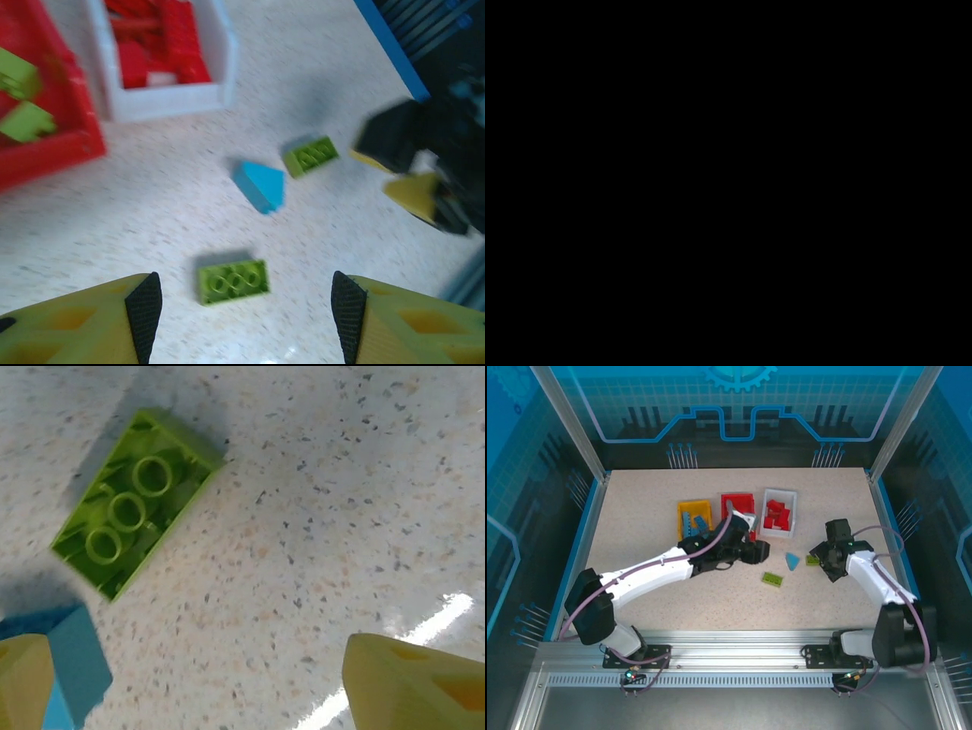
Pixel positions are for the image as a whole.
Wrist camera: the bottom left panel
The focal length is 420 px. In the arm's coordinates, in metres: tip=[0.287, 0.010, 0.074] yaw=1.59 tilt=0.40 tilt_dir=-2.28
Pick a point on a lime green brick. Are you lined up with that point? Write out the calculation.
Lime green brick: pixel (136, 505)
Going straight down, the gripper lands at: (250, 559)
Gap right in the picture ≈ -0.035 m
Gap up in the picture ≈ 0.023 m
Picture right, in the arm's axes = (cos(yaw), sin(yaw)) = (cos(1.59), sin(1.59)) = (-0.019, 1.000)
Picture up, in the arm's axes = (-sin(yaw), cos(yaw)) = (-1.000, -0.019)
Move = gap right * picture right + gap up * picture up = -0.035 * (-0.019, 1.000) + 0.023 * (-1.000, -0.019) = (-0.022, -0.035) m
Goal = tip + move = (0.287, 0.010) + (-0.022, -0.035) = (0.265, -0.025) m
Distance to move = sqrt((-0.022)^2 + (-0.035)^2) = 0.041 m
Lined up (within 0.02 m)? 0.041 >= 0.02, so no
